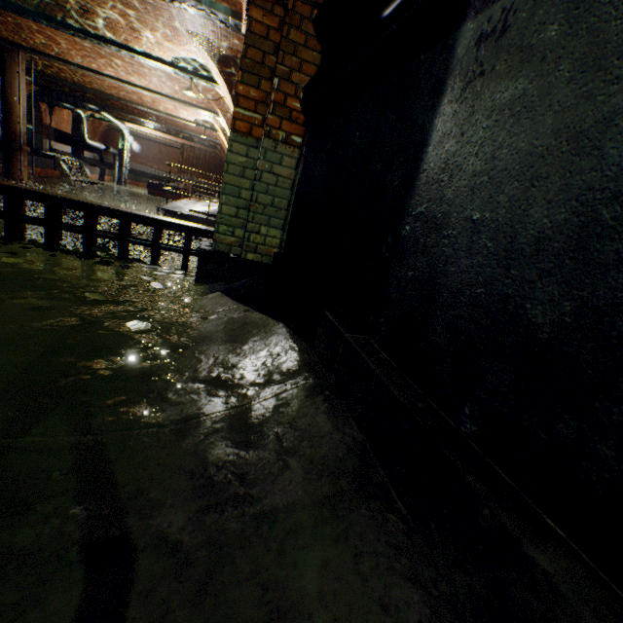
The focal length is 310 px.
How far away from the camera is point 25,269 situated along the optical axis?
2.98 meters

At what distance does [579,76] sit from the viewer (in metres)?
0.68

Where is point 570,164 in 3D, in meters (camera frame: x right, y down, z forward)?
(0.56, -0.31, 0.67)

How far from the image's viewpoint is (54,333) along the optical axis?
2080mm

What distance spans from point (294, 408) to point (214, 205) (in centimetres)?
1470

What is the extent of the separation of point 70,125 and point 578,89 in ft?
130

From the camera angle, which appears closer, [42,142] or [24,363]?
[24,363]

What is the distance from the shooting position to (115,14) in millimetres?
8578

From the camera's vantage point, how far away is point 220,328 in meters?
2.13

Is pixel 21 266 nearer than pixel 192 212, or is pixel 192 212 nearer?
pixel 21 266

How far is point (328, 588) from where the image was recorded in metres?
0.69

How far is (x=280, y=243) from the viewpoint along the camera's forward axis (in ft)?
10.6

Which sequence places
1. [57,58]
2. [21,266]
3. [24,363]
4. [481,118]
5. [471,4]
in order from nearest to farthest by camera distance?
1. [481,118]
2. [471,4]
3. [24,363]
4. [21,266]
5. [57,58]

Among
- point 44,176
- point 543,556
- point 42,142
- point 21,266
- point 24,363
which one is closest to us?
point 543,556

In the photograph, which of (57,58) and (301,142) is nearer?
(301,142)

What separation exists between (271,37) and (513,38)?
257 cm

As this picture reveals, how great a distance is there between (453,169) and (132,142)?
160 feet

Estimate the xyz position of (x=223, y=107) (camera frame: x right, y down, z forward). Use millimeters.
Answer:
(-4052, -9380, 14328)

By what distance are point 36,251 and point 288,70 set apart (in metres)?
2.88

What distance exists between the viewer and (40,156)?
22016mm

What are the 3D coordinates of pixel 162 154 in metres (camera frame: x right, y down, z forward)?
(-19.26, -20.27, 40.16)

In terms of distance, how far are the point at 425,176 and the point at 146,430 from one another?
1.46m

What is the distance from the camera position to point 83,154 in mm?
31984
